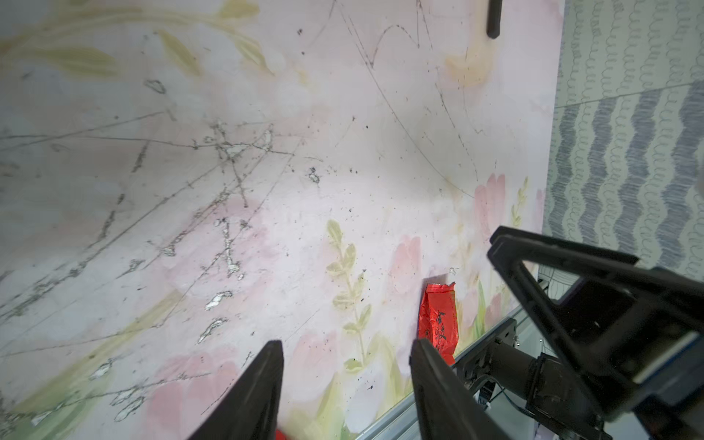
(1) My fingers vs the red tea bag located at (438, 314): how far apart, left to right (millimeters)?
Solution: 112 millimeters right
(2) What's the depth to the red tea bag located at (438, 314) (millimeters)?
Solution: 302 millimeters
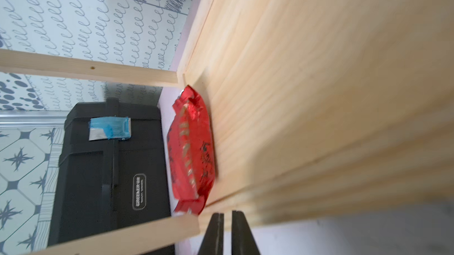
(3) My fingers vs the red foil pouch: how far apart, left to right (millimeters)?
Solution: 29 millimeters left
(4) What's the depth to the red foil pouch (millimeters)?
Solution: 146 millimeters
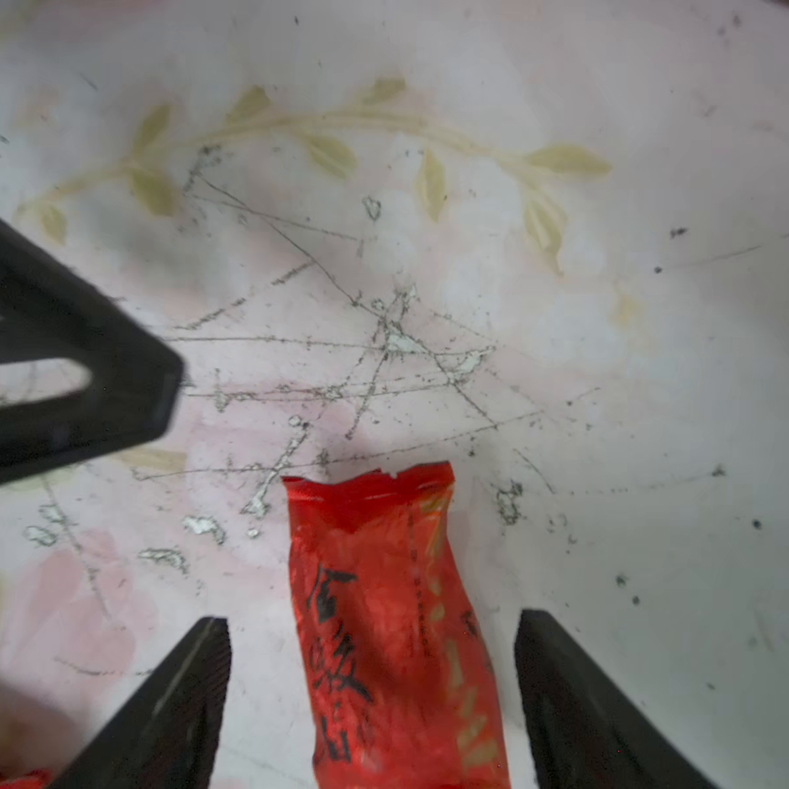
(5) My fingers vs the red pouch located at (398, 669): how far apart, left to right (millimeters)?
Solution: 7 millimeters right
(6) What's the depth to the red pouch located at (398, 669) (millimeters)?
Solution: 119 millimeters
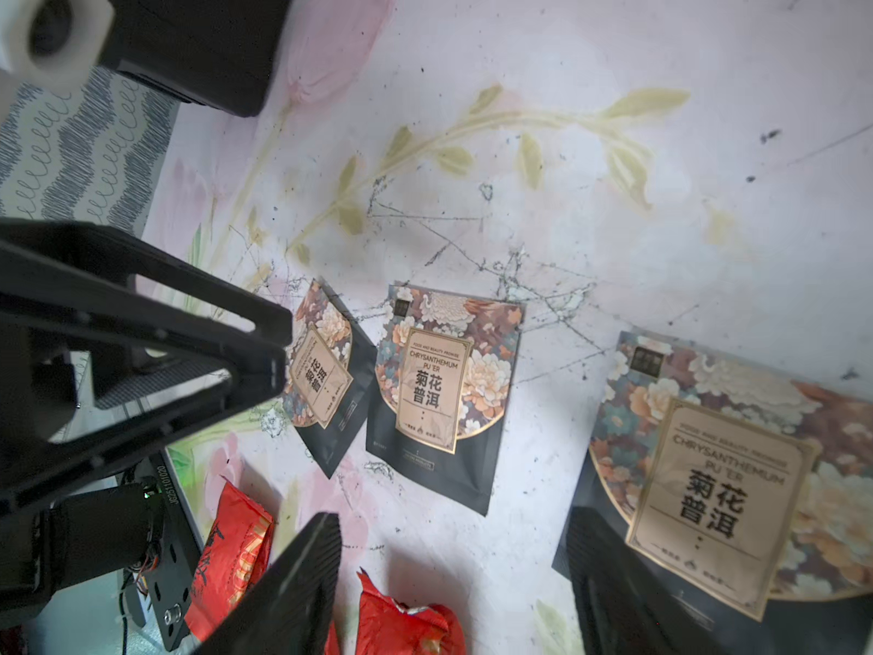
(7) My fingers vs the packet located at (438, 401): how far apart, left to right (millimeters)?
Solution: 7 millimeters left
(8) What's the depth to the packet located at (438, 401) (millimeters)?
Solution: 181 millimeters
